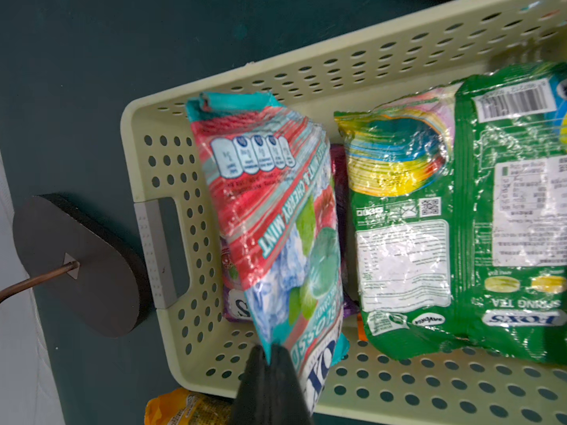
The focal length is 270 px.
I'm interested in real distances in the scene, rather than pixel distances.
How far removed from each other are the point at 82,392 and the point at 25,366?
3.61 inches

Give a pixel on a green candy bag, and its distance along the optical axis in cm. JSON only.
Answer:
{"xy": [490, 212], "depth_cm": 16.3}

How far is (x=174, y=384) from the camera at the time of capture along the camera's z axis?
323mm

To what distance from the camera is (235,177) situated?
81 mm

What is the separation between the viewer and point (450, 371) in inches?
7.31

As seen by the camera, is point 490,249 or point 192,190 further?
point 192,190

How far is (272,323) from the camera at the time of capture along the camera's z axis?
0.086 meters

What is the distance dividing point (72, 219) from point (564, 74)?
16.91 inches

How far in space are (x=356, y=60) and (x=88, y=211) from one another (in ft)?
1.083

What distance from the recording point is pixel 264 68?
14.6 centimetres

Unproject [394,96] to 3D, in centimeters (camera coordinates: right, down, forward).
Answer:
(8.1, -8.0, 20.0)

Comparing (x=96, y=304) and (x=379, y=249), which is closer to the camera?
(x=379, y=249)

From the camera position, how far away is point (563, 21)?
13.8 cm

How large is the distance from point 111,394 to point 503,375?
1.467 ft

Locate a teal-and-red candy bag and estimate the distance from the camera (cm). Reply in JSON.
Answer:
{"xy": [273, 196], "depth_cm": 9.4}

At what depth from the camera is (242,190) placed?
0.268 feet

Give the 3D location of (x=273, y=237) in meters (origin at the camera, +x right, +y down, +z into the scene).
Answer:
(-0.004, 0.008, 0.090)

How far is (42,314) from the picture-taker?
1.219 feet

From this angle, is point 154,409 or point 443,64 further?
point 154,409
